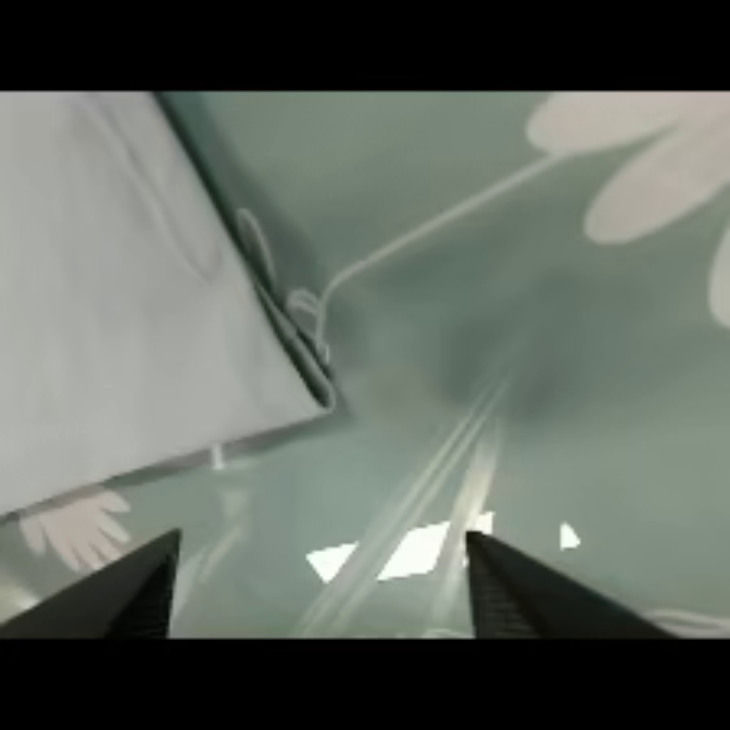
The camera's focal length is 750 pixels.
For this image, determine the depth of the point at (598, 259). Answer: 15.9 centimeters
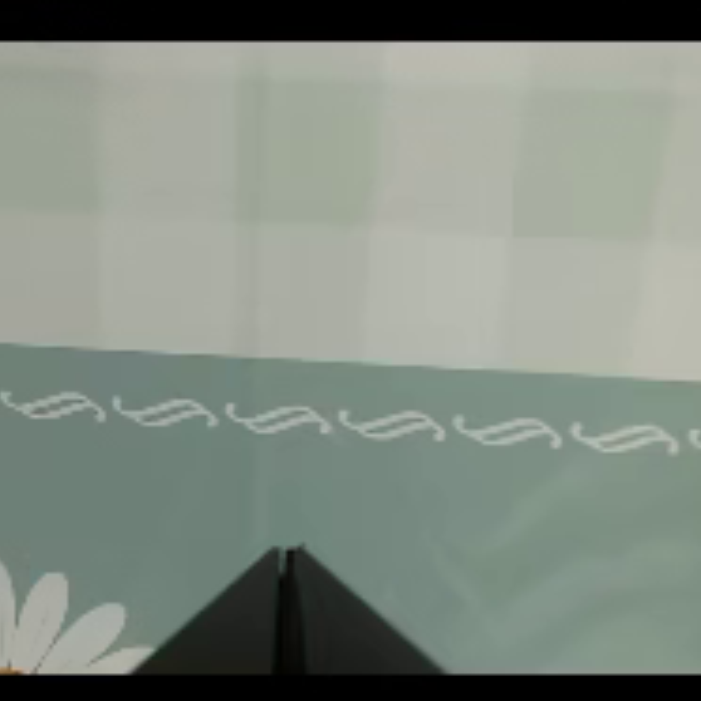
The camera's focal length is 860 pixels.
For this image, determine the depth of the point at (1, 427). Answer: 28.3 centimeters
